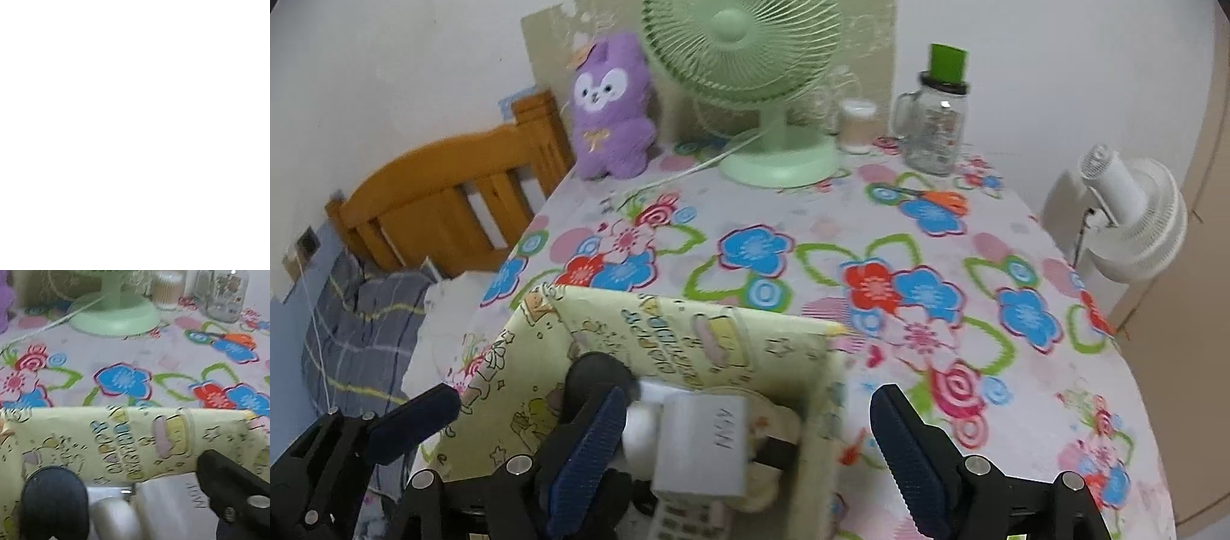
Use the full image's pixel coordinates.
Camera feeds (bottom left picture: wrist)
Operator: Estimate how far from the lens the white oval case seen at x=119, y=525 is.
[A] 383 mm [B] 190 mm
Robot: B
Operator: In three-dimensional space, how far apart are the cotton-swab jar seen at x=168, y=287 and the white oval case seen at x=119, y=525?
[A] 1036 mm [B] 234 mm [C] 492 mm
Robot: C
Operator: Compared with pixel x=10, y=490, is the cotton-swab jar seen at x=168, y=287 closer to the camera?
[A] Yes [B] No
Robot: B
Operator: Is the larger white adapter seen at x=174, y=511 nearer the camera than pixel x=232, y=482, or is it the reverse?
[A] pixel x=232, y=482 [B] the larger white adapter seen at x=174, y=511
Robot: A
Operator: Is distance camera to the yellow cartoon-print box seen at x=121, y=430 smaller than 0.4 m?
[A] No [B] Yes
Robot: B
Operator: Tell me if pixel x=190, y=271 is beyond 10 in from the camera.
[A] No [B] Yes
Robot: B
